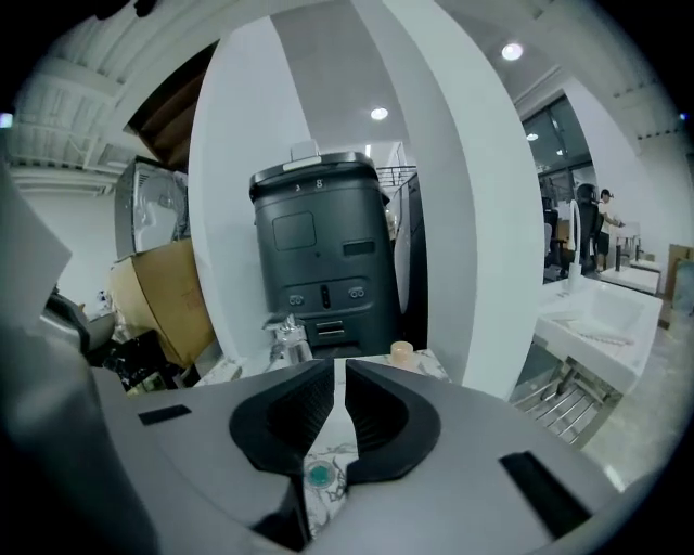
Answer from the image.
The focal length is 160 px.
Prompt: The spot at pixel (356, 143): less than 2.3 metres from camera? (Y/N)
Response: N

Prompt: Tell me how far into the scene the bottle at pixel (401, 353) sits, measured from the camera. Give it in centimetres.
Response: Looks like 21.7 centimetres.

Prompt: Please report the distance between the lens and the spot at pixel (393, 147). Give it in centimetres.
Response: I'd estimate 453.2 centimetres.

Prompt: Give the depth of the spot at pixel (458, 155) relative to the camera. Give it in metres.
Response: I'd say 0.226 metres.

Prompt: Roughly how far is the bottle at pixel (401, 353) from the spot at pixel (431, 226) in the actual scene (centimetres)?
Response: Approximately 36.4 centimetres.

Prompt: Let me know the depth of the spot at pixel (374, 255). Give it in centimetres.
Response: 58.9 centimetres, roughly.

